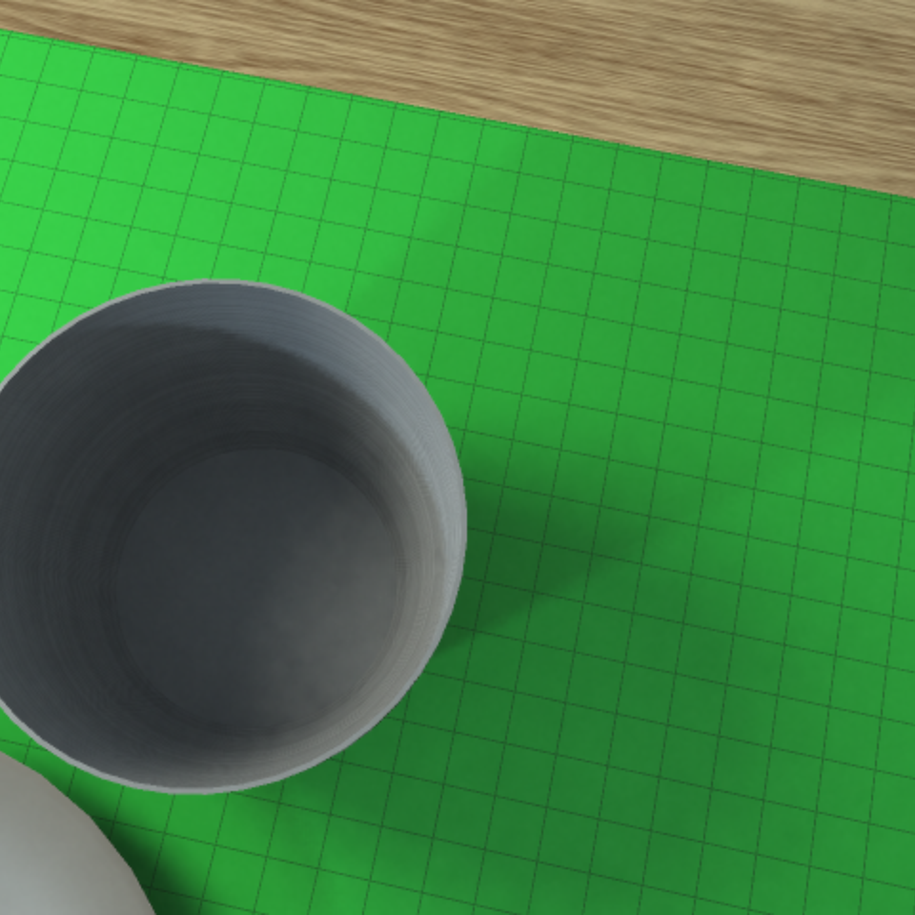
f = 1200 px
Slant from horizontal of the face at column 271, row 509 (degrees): 0
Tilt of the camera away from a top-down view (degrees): 15
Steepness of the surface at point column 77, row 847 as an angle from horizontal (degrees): 22
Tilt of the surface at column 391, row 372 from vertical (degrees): 3
